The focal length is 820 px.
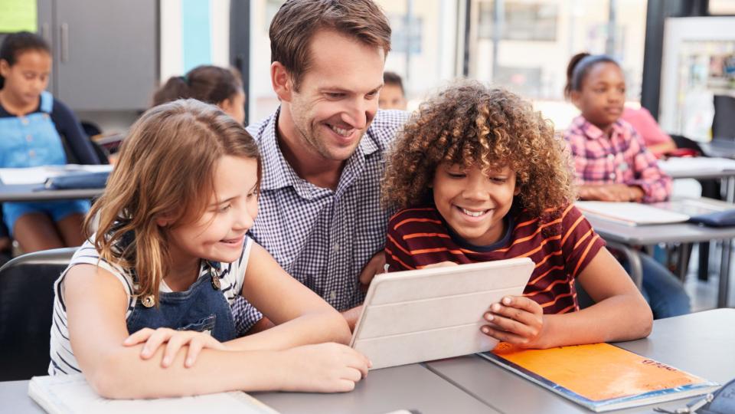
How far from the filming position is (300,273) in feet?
5.77

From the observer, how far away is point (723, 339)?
142cm

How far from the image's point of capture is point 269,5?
221 inches

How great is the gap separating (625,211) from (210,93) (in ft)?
5.49

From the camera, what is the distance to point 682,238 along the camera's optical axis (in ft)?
8.36

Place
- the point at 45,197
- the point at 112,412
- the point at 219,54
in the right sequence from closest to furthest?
the point at 112,412 < the point at 45,197 < the point at 219,54

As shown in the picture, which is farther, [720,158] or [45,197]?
[720,158]

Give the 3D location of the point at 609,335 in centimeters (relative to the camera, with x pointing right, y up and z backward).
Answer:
(41, -22, -139)

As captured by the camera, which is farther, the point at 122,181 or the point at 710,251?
the point at 710,251

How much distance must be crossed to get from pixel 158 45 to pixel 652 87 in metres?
3.15

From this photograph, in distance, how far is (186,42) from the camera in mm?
5297

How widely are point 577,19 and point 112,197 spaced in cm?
581

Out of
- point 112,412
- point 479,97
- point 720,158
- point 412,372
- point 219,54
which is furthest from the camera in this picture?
point 219,54

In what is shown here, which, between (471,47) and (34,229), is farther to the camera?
(471,47)

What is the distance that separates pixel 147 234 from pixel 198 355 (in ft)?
0.87

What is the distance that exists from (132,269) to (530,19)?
19.2ft

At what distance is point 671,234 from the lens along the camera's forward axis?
2549 millimetres

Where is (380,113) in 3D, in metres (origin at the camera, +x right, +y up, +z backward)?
(0.03, 0.22, -1.94)

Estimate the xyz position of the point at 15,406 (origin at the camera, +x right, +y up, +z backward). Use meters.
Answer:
(-0.45, -0.26, -1.06)

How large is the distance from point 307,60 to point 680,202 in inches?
79.0

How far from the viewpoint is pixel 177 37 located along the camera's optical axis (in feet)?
17.2

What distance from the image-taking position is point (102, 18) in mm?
4957

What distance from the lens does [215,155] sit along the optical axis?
1.27m
